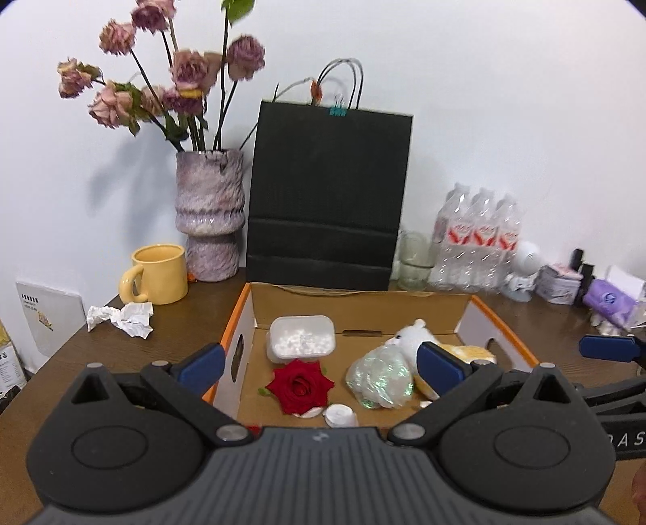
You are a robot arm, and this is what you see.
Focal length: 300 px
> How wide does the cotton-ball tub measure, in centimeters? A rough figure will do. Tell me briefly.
About 4 centimetres, judging by the image.
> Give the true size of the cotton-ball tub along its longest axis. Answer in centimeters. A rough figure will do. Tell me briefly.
Somewhere around 7 centimetres.
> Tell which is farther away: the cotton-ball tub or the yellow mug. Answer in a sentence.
The yellow mug is farther.
